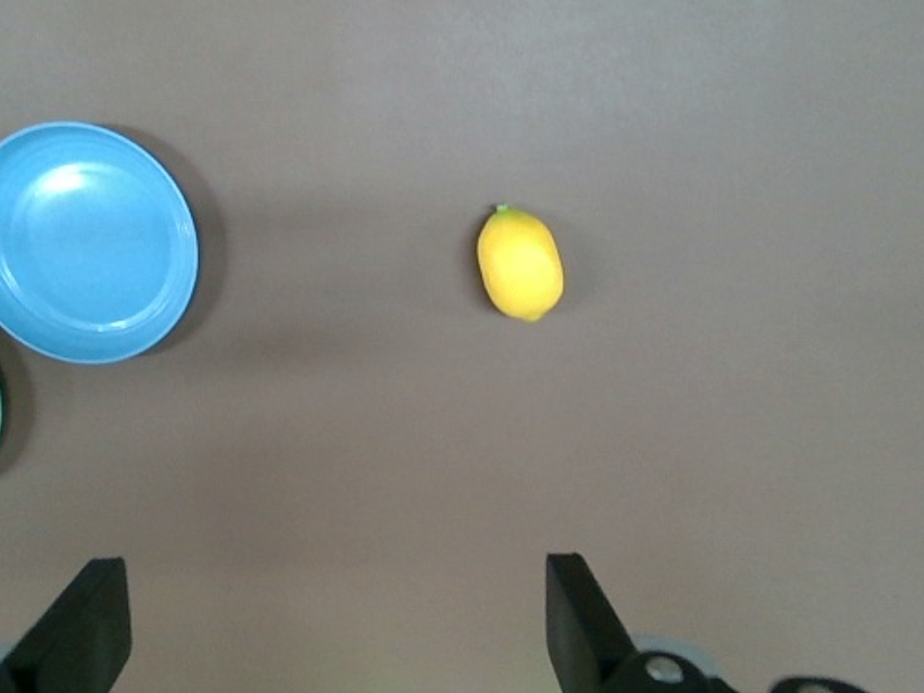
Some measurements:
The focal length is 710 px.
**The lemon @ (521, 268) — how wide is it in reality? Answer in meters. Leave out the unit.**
0.060

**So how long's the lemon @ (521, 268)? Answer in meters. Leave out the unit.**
0.091

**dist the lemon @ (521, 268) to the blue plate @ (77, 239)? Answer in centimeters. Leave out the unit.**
36.6

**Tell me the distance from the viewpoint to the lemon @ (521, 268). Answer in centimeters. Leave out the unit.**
52.7

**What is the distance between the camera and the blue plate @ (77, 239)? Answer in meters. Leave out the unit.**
0.594

